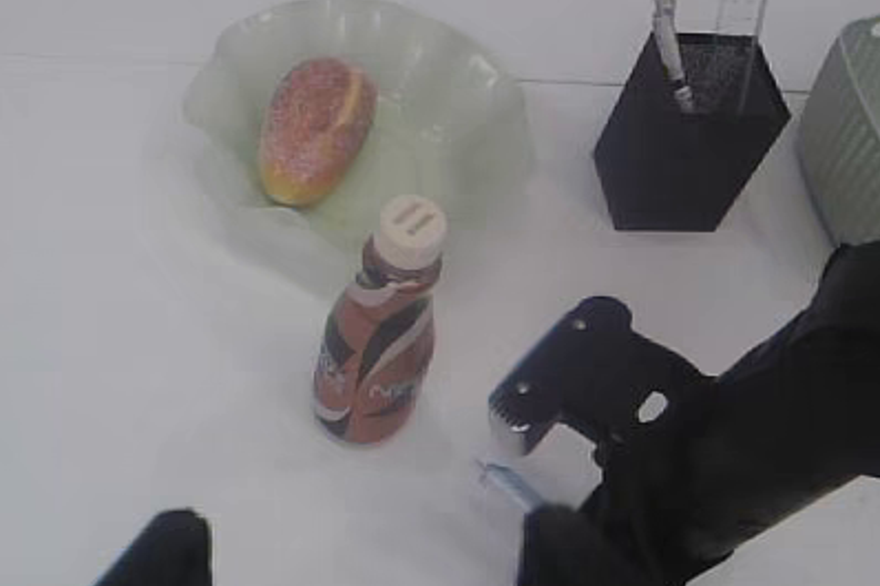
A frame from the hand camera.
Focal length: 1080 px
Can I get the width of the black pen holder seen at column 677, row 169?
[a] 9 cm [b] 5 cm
a
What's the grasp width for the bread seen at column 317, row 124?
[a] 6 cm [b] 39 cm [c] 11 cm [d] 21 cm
a
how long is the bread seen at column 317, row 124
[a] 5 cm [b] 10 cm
b
